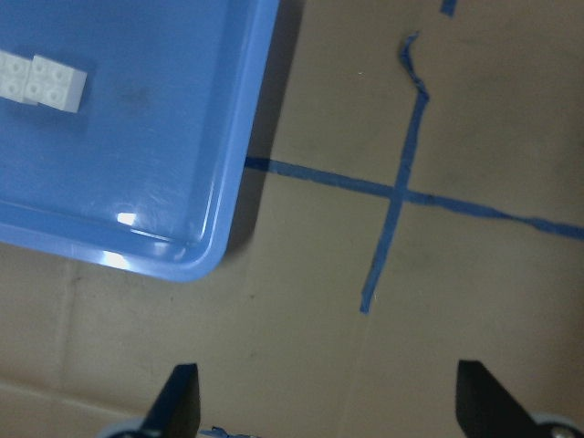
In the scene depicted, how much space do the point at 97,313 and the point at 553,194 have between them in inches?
14.99

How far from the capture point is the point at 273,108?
1.066 feet

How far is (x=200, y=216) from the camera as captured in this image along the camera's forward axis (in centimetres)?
34.1

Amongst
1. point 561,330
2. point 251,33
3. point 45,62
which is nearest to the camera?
point 251,33

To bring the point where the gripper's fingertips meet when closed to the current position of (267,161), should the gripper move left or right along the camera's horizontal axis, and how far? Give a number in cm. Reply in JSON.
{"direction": "left", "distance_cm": 3.2}

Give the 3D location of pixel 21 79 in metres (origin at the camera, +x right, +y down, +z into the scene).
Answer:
(-0.204, -0.104, 0.316)

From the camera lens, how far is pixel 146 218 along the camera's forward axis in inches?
13.59

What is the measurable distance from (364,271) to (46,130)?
0.28 m

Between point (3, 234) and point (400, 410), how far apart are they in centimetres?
34.8

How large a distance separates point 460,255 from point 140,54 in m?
0.29

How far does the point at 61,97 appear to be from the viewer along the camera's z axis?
315 millimetres

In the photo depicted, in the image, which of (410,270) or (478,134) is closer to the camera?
(478,134)

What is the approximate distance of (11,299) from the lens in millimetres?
367

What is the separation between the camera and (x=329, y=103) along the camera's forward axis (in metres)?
0.32

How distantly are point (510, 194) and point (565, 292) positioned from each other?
91mm

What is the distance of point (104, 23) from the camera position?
1.063ft

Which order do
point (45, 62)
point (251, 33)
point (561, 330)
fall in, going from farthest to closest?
point (561, 330) → point (45, 62) → point (251, 33)

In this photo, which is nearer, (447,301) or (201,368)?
(447,301)

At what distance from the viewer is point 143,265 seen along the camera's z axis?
321 mm

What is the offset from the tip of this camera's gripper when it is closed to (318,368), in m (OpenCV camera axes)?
(0.009, 0.068, 0.196)

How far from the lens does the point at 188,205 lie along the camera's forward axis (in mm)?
341

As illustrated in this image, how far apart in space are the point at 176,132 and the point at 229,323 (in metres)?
0.16

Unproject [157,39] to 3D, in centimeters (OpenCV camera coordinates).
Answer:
(-10.4, -13.7, 32.3)

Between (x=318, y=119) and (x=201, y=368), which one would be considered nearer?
(x=318, y=119)

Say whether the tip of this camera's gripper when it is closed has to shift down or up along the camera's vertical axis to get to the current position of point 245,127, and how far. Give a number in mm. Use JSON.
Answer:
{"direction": "up", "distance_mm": 122}

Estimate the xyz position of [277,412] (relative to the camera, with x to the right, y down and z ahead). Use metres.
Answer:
(-0.014, 0.167, 0.366)

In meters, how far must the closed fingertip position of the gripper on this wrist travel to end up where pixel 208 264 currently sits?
0.17
